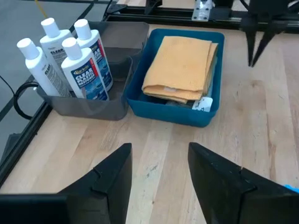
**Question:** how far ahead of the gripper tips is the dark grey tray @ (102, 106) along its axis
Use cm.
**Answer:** about 30.1 cm

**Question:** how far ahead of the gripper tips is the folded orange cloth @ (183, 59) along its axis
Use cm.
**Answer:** about 37.6 cm

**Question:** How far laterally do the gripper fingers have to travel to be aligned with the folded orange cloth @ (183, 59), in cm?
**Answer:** right by 8.7 cm

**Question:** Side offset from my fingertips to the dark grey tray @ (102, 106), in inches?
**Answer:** left by 3.5 in

